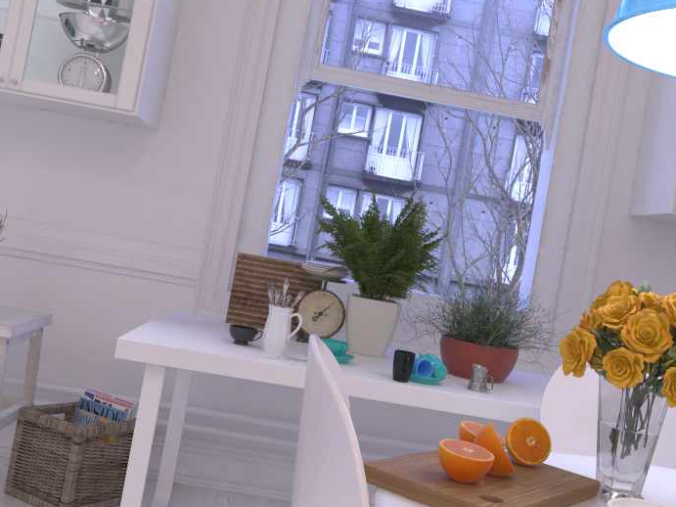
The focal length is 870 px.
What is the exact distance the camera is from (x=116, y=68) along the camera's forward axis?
110 inches

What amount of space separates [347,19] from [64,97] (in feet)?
3.77

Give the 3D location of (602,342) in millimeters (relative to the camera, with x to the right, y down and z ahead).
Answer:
(411, 138, 1342)

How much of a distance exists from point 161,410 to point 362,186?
361cm

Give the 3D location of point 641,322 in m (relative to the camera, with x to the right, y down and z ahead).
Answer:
(0.46, 0.10, 1.30)

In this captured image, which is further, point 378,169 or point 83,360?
point 378,169

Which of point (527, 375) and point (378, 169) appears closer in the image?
point (527, 375)

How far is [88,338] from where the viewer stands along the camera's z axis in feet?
10.5

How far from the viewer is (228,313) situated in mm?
2918

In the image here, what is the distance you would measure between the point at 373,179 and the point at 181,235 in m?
3.49

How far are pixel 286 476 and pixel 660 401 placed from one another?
2097 mm

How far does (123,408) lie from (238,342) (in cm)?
63

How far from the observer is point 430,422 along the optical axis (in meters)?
3.25

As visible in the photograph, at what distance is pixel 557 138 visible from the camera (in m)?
3.28

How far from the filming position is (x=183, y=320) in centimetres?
277

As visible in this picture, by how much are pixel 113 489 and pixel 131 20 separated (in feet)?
4.92

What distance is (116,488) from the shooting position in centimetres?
282

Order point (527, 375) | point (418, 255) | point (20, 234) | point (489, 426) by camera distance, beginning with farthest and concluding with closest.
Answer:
point (20, 234), point (527, 375), point (418, 255), point (489, 426)

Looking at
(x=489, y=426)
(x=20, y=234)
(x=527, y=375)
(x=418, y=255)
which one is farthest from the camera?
(x=20, y=234)

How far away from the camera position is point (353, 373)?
2.28 m

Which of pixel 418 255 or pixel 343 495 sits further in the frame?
pixel 418 255

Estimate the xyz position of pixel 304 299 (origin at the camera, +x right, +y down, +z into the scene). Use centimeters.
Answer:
(-10, 15, 278)

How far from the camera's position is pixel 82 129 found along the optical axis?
10.5 feet
